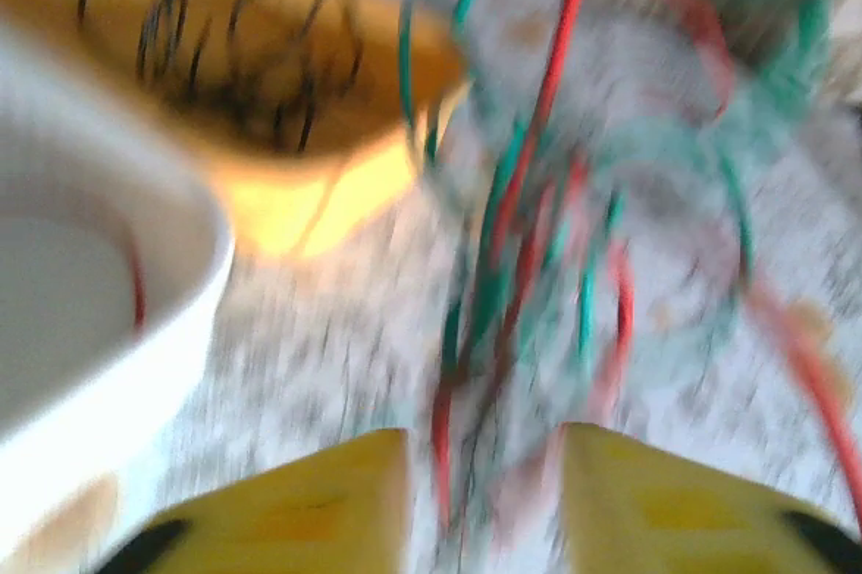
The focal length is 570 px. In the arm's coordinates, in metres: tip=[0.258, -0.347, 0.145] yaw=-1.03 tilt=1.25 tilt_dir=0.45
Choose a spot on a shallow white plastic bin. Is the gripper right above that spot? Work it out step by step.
Shallow white plastic bin: at (90, 388)
Where the gripper would land: below the image
Offset right in the image ≈ -0.089 m
Offset up in the image ≈ 0.036 m
Image right, in the arm's axes = (cos(yaw), sin(yaw)) = (cos(-1.03), sin(-1.03)) = (0.515, -0.857)
Image up, in the arm's axes = (-sin(yaw), cos(yaw)) = (0.857, 0.515)
Move = offset right × image right + offset up × image up = -0.089 × (0.515, -0.857) + 0.036 × (0.857, 0.515) = (-0.015, 0.095) m
Goal = tip + move = (0.258, -0.347) + (-0.015, 0.095) = (0.243, -0.252) m
Length of the move = √((-0.015)² + 0.095²) = 0.096 m
Lined up (within 0.02 m)? 0.096 ≥ 0.02, so no
